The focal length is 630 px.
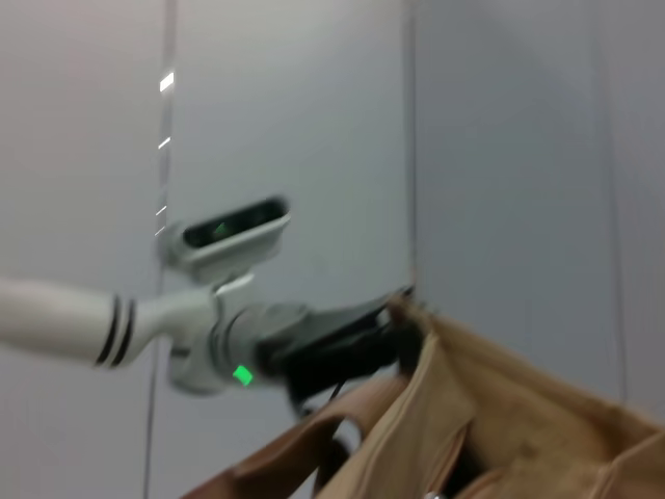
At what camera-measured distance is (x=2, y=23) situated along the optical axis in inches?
33.63

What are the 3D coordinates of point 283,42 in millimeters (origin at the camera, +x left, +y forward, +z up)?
(91, 1019, 337)

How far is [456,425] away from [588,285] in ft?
1.735

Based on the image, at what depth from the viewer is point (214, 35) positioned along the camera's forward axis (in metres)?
0.973

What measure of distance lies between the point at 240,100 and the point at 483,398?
816mm

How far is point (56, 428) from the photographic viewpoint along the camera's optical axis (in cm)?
81.7

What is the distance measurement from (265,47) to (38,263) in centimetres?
47.1

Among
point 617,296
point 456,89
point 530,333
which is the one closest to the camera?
point 617,296

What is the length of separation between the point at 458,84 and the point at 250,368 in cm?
70.2

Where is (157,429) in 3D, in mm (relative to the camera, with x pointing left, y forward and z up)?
(251, 871, -246)

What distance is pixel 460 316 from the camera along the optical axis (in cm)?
92.1

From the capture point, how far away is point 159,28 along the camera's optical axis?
3.082 feet

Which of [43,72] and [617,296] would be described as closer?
[617,296]

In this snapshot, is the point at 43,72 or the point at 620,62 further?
the point at 43,72

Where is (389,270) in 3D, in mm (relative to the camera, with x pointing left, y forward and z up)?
(-82, 1038, -32)

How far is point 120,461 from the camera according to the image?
0.843m

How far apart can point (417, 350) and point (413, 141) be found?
0.858 m

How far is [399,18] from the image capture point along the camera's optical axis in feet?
3.678

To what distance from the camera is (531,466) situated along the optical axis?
0.232m

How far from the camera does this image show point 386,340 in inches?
10.50

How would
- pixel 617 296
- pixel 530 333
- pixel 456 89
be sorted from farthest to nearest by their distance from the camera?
pixel 456 89 → pixel 530 333 → pixel 617 296

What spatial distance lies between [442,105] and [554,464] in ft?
2.733

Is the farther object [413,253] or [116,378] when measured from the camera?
[413,253]
